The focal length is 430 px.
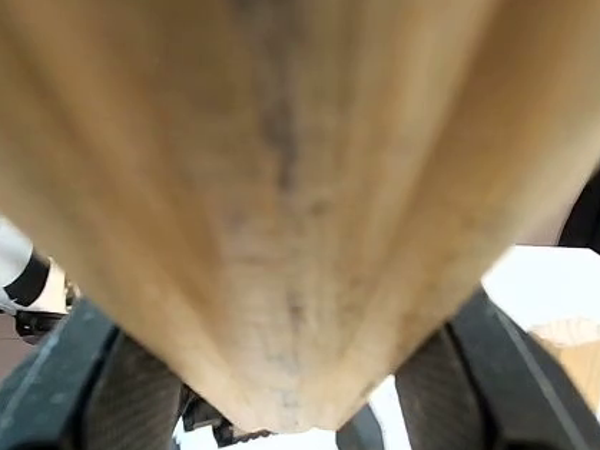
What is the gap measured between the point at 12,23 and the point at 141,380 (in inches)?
2.06

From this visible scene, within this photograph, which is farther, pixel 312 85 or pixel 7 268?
pixel 7 268

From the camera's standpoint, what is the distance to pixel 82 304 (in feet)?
0.23

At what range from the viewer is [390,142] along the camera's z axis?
0.148ft

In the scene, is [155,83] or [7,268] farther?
[7,268]

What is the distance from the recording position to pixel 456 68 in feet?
0.14

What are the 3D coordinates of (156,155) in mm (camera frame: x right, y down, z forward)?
(-15, -7, 46)

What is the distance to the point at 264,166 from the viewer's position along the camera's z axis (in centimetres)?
4.6

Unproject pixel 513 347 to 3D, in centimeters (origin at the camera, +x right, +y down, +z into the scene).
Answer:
(3.1, 1.8, 6.3)

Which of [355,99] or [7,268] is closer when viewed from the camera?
[355,99]

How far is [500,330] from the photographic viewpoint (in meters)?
0.07

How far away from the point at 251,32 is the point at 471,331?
0.05 metres

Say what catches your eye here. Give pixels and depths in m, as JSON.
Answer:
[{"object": "plank", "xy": [279, 136], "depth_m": 0.044}]

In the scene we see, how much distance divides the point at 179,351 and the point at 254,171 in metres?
0.04

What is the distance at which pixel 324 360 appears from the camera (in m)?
0.07

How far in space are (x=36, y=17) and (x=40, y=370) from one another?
4.6cm

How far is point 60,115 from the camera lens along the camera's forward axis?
0.144 feet

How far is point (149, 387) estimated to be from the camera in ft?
0.24
